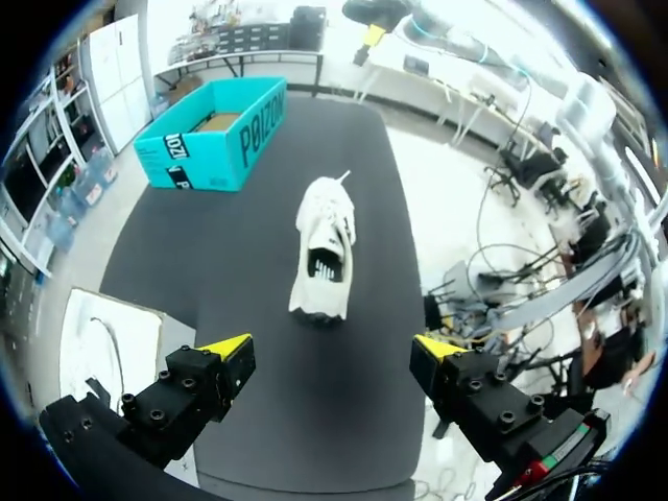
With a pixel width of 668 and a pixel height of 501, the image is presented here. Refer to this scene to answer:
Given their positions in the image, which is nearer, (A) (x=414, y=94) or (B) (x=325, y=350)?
(B) (x=325, y=350)

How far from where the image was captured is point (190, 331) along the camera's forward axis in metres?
0.282

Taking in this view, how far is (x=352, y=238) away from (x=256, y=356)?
0.895 feet

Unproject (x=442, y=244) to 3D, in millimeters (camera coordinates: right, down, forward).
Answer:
(781, -88, 1482)

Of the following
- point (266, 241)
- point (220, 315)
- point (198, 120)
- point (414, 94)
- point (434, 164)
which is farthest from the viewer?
point (414, 94)

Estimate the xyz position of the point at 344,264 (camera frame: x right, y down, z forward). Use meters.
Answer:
(0.014, 0.011, 0.323)

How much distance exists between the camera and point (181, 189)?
1.422 feet

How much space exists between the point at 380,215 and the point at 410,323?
24.3 cm

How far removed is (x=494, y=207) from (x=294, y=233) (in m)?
2.427

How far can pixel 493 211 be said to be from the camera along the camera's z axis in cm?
188.7

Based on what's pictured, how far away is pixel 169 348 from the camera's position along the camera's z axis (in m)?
0.215

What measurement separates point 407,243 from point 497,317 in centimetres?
82.6

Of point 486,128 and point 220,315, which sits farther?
point 486,128

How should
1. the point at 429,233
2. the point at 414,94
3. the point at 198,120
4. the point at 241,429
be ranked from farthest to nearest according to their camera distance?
the point at 414,94
the point at 429,233
the point at 198,120
the point at 241,429

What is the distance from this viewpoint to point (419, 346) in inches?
4.12

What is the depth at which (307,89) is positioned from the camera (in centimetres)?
243.0

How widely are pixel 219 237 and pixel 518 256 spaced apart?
2418 mm

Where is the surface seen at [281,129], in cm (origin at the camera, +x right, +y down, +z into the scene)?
(-17.1, -40.2, 60.1)

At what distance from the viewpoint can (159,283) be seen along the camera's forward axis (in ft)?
1.051

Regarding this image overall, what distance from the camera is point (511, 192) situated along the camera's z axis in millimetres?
2073

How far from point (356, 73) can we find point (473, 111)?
1752 millimetres

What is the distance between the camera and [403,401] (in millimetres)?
298

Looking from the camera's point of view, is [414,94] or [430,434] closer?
[430,434]
